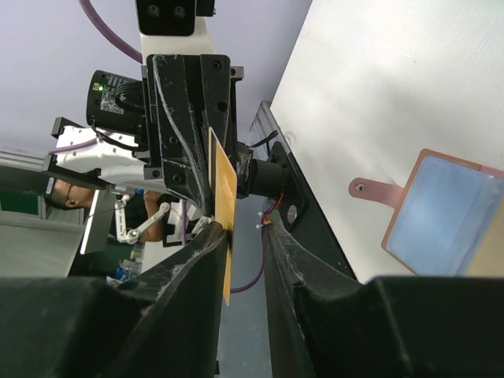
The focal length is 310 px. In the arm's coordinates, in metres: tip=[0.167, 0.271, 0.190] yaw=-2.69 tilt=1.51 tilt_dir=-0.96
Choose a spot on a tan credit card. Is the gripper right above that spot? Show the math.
Tan credit card: pixel (221, 172)
Spot straight below the gripper: (494, 265)
Offset right in the picture: about 0.012 m (measured in the arm's xy plane; from this camera angle, the point appears left of the landing spot)
Offset up in the picture: about 0.018 m
Picture right, in the arm's axes = (cos(yaw), sin(yaw)) = (cos(-2.69), sin(-2.69)) = (-0.900, -0.436)
Picture up, in the arm's axes = (-sin(yaw), cos(yaw)) = (0.436, -0.900)
Move = offset right * picture right + offset up * picture up = 0.012 * (-0.900, -0.436) + 0.018 * (0.436, -0.900) = (-0.003, -0.021) m
New position = tip + move = (0.167, 0.271) + (-0.003, -0.021) = (0.164, 0.250) m
Distance to move = sqrt((-0.003)^2 + (-0.021)^2) = 0.021 m
Lined up (within 0.02 m)? 0.021 >= 0.02, so no
